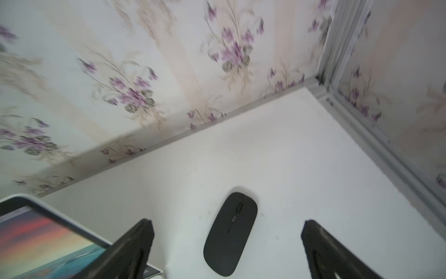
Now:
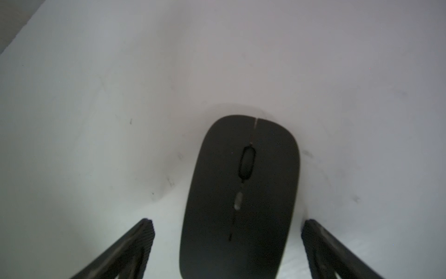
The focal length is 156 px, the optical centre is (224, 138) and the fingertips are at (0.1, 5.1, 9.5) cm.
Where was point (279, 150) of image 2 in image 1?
[250, 207]
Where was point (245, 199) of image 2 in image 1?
[236, 221]
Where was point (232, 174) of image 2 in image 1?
[233, 210]
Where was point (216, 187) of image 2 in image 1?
[227, 214]
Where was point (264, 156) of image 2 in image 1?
[245, 208]
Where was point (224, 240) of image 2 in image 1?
[225, 235]
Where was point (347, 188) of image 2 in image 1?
[274, 232]
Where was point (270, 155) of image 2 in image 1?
[247, 208]
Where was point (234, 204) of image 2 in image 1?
[232, 219]
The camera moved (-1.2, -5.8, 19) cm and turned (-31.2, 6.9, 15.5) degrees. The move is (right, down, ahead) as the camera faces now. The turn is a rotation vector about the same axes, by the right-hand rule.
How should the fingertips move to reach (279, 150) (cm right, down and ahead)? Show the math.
Same point in image 1: (250, 207)
Lens distortion: small
Corrected for the turn = (250, 207) rotated by (31.2, -6.9, -15.5) degrees = (235, 112)
Shift in x = 235 - 279 = -44 px
Pixels from centre = 235 - 224 = 11 px
Depth = (focal length * move right - pixels from centre * move ahead) / shift = (156 * (-1.2) - 11 * 19) / (-44) = (-187.2 - 209) / (-44) = -396.2 / (-44) = 9.0 cm
Right of the camera = (x - centre x) * depth / focal length = (279 - 224) * 9.0 / 156 = 3.2 cm
Down from the camera = (y - centre y) * depth / focal length = (150 - 138) * 9.0 / 156 = 0.7 cm
Offset = (right, down, depth) - fingertips = (3.2, 0.7, 9.0) - (0.1, 5.1, 9.5) = (3.1, -4.4, -0.5) cm
Is that point where the fingertips would close? no
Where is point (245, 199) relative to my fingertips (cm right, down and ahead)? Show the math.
Same point in image 1: (236, 221)
Lens distortion: small, but non-square pixels can throw off triangulation
Depth by eye ≈ 8.3 cm
Right of the camera ≈ 1.2 cm
Down from the camera ≈ 3.0 cm
Offset = (right, down, depth) - fingertips = (1.2, 3.0, 8.3) - (0.1, 5.1, 9.5) = (1.1, -2.1, -1.2) cm
Is that point where the fingertips would close? no
